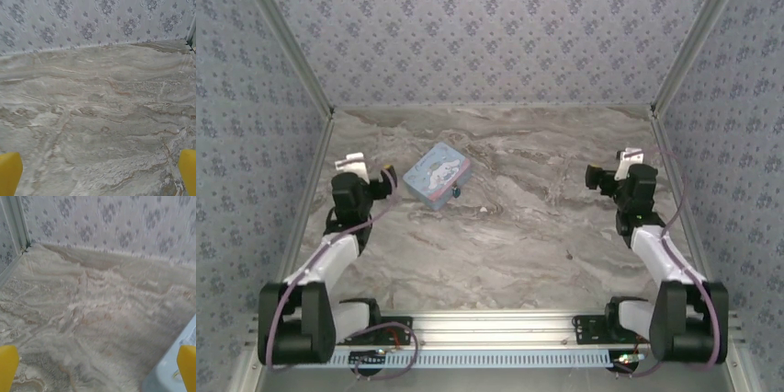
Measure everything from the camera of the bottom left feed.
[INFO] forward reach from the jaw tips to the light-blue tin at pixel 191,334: 9 centimeters
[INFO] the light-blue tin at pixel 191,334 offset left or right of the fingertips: right: 12 centimeters
